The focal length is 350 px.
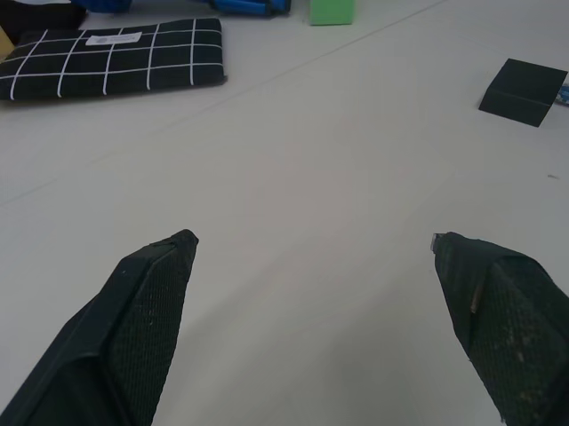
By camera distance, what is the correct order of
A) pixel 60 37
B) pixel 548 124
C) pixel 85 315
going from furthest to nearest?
pixel 60 37
pixel 548 124
pixel 85 315

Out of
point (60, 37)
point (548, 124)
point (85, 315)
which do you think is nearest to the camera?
point (85, 315)

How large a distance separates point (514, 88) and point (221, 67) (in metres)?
0.239

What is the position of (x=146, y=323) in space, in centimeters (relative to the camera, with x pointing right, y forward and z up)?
(-2.7, 6.8, -2.1)

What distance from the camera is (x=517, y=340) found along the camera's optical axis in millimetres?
64

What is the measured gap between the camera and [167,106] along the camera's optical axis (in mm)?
308

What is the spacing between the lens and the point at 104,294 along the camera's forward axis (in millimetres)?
65

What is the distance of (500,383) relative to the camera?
0.070 metres

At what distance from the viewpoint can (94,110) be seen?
1.021 ft

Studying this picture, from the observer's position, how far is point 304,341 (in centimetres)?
15.7

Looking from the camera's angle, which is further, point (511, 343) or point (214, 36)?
point (214, 36)

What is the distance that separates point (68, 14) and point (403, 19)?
40.0 cm

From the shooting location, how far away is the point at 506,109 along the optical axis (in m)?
0.261

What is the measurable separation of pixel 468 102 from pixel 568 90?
7.6cm

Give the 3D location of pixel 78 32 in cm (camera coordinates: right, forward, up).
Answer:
(-22.2, 37.4, 19.9)

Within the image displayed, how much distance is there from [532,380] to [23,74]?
1.374 ft

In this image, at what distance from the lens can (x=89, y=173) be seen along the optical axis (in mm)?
259

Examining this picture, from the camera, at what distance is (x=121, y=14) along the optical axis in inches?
17.49

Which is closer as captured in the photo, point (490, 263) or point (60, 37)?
point (490, 263)

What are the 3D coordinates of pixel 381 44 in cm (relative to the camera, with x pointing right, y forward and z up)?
(9.7, 34.8, 17.2)

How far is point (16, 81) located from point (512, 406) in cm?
41.5

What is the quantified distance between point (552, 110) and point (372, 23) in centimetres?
20.5
